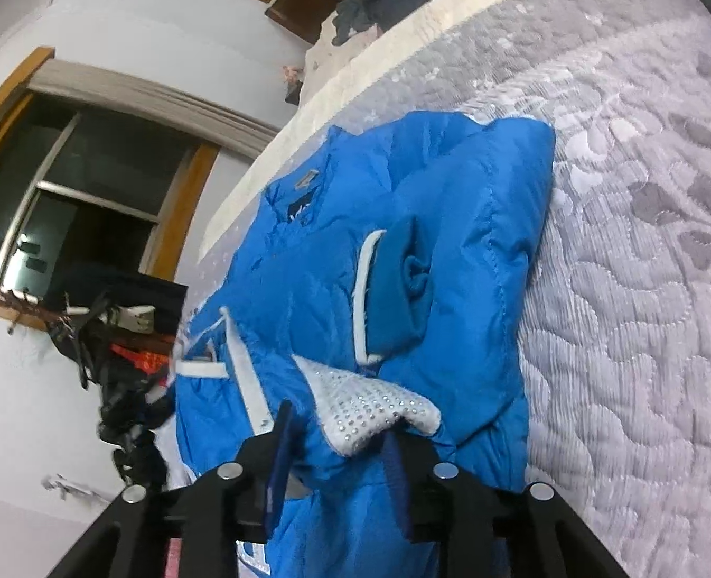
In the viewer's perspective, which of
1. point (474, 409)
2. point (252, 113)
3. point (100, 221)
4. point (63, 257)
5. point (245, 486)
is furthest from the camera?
point (252, 113)

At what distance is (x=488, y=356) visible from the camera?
0.116 m

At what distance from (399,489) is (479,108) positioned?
0.787 feet

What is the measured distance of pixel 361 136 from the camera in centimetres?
28.1

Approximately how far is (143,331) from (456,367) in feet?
4.872

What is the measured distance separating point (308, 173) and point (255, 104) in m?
2.309

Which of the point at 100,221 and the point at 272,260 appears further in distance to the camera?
the point at 100,221

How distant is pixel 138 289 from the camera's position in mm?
1218

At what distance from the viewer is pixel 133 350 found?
1193 mm

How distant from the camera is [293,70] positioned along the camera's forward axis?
7.487 ft

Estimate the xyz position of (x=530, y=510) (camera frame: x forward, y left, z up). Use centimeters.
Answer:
(5.4, -4.3, -5.0)

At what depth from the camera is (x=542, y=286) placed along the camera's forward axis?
138 mm

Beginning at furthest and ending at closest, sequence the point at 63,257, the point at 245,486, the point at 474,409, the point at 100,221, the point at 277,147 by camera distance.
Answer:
the point at 100,221 > the point at 63,257 > the point at 277,147 > the point at 474,409 > the point at 245,486

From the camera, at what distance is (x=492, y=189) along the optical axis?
4.85 inches

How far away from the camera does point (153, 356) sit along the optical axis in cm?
123.8

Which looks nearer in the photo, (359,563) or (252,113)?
(359,563)

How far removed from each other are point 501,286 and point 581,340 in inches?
1.89

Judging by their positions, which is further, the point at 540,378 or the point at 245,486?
the point at 540,378

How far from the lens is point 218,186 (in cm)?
189.1

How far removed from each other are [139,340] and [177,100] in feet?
5.133

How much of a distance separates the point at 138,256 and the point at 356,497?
6.567 feet

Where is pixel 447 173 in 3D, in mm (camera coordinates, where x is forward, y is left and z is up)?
(149, -46, 58)

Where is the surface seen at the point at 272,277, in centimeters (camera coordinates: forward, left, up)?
(27.3, 7.1, 1.1)
